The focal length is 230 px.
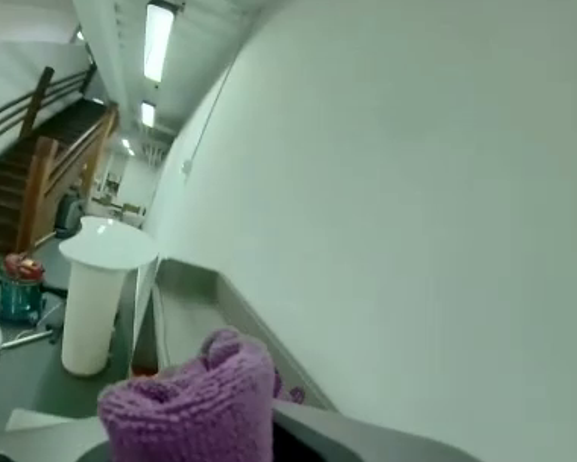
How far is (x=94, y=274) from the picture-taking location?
2.663ft

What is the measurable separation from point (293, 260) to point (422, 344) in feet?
0.644

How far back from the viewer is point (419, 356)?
164 millimetres

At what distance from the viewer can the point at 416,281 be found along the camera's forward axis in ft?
0.635

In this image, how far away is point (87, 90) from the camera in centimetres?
383.3

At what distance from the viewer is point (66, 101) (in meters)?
3.230

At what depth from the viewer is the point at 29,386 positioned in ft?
1.655

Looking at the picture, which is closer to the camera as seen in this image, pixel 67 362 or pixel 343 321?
pixel 343 321

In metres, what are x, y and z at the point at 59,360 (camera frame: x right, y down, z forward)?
(-1.333, 0.740, 0.777)

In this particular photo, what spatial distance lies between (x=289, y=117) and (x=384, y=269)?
0.395 m

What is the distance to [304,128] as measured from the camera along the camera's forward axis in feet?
1.400

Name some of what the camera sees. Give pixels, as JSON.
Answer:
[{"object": "cloth", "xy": [190, 436]}]

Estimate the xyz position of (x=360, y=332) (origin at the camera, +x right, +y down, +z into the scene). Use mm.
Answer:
(74, 95, 212)

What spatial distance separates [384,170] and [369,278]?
122mm

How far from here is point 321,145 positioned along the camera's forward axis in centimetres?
37.0

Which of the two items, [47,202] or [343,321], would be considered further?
[47,202]

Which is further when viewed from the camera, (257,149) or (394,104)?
(257,149)

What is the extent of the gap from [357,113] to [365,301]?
26.0 centimetres
